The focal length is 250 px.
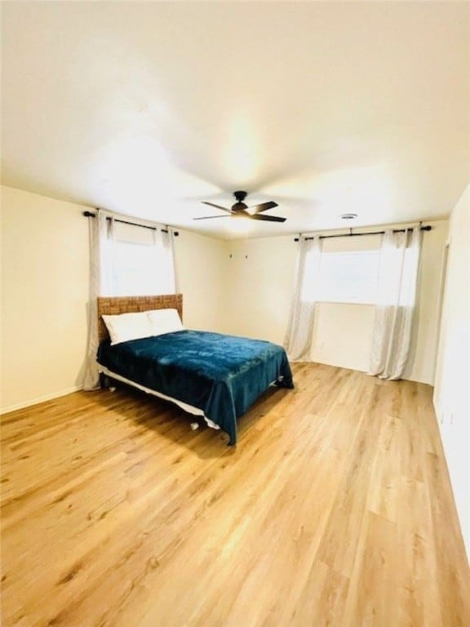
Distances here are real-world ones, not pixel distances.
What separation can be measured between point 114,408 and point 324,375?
306cm

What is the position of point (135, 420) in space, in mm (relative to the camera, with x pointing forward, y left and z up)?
(2654, 1062, -1131)

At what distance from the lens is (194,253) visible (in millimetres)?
4898

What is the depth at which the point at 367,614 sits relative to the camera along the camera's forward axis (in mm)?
1124

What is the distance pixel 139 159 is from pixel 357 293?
3756 millimetres

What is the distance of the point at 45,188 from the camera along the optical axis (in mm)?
2611

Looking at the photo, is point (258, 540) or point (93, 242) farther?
point (93, 242)

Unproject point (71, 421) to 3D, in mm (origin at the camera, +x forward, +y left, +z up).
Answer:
(2580, 1689, -1116)

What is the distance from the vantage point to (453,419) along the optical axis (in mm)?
1986

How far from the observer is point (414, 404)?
10.1 feet

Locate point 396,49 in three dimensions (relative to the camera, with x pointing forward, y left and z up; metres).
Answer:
(0.99, -0.64, 1.04)

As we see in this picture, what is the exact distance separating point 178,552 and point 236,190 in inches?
114

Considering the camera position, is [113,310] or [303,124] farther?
[113,310]

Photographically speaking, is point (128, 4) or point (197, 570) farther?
point (197, 570)

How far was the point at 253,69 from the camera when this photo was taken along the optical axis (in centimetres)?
110

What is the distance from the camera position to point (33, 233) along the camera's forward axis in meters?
2.82

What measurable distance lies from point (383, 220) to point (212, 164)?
9.17ft

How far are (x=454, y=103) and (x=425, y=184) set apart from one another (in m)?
1.27

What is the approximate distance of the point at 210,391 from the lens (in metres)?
2.30

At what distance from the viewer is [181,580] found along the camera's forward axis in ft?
4.07

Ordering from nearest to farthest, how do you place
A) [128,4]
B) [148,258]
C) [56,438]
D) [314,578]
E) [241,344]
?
[128,4] → [314,578] → [56,438] → [241,344] → [148,258]

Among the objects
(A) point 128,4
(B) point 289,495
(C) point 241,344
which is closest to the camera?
(A) point 128,4

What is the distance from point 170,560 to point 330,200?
3287mm
